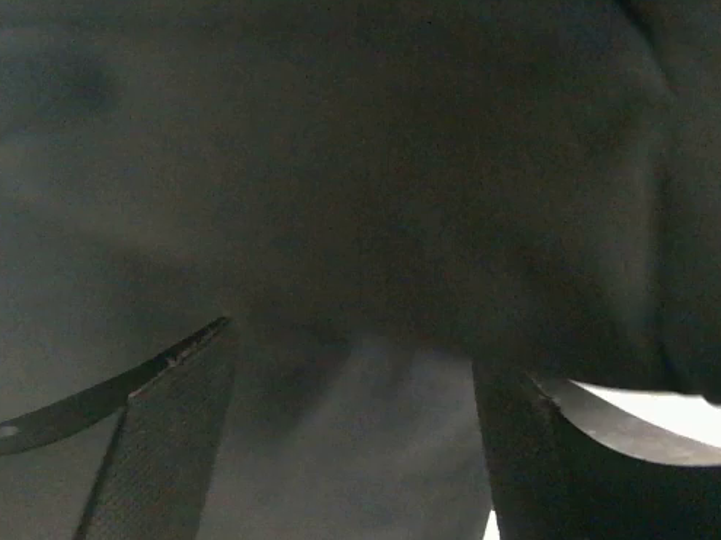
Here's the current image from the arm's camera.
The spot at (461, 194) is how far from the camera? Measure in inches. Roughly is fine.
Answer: approx. 6 inches
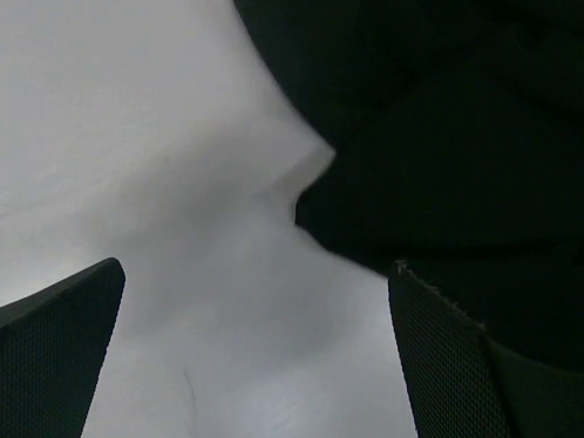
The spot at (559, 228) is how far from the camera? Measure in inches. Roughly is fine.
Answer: approx. 11 inches
